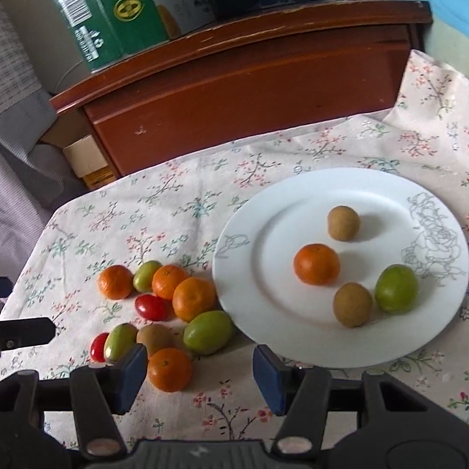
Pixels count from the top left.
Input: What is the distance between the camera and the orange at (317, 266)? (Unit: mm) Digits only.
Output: 206
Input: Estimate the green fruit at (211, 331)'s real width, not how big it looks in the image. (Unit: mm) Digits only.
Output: 34
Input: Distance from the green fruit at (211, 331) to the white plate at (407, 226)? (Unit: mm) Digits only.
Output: 179
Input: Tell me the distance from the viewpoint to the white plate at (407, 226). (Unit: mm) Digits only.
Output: 222
